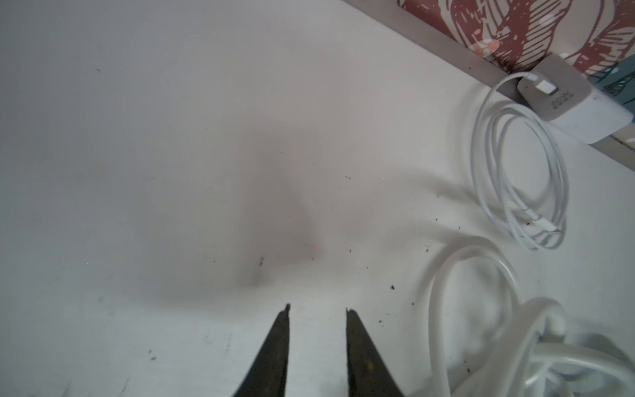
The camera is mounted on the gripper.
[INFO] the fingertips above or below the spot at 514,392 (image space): above
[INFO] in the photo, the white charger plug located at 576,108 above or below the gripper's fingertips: above
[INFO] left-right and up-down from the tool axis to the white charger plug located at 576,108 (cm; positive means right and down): (18.0, -6.8)
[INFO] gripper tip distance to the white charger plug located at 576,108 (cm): 21.6
